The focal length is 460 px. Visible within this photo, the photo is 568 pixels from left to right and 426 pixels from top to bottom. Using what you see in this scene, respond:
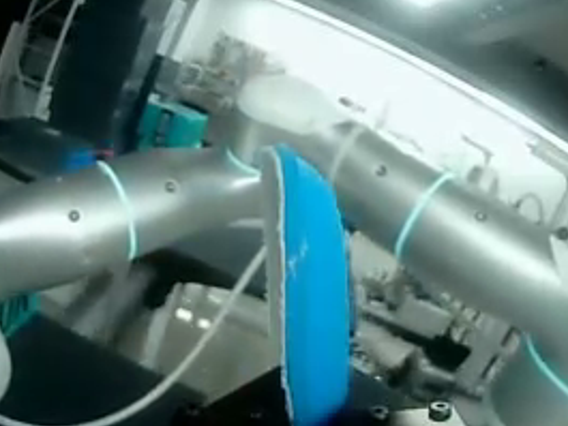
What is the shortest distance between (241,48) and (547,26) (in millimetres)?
3718

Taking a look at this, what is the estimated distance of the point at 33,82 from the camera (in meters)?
3.843

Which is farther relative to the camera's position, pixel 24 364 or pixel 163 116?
pixel 163 116

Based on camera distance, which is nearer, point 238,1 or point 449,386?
point 449,386

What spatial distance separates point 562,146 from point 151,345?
5.695 metres

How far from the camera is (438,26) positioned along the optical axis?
5171 mm

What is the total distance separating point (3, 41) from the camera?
3.902 m

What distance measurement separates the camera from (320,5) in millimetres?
5296

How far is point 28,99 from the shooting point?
3881mm

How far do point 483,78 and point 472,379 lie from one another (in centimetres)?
445.0

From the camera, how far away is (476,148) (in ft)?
17.436

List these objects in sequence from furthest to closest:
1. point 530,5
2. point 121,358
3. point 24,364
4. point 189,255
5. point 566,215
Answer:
point 566,215, point 530,5, point 189,255, point 121,358, point 24,364

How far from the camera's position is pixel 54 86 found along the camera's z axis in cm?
177.6

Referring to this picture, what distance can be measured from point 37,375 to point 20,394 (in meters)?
0.060

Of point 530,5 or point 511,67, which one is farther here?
point 511,67

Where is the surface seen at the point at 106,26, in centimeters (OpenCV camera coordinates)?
(-76.5, -78.1, 170.1)

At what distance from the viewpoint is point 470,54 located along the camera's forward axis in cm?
519.1

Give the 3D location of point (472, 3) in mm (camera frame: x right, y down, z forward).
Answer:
(2088, -2365, 4379)

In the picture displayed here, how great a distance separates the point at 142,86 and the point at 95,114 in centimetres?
28.3

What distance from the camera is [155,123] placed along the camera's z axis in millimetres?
2024

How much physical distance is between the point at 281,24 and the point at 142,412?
18.157ft

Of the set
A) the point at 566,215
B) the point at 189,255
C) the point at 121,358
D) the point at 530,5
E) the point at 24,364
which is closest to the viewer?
the point at 24,364

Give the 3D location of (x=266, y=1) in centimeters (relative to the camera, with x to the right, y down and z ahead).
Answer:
(-25.5, -276.2, 546.1)
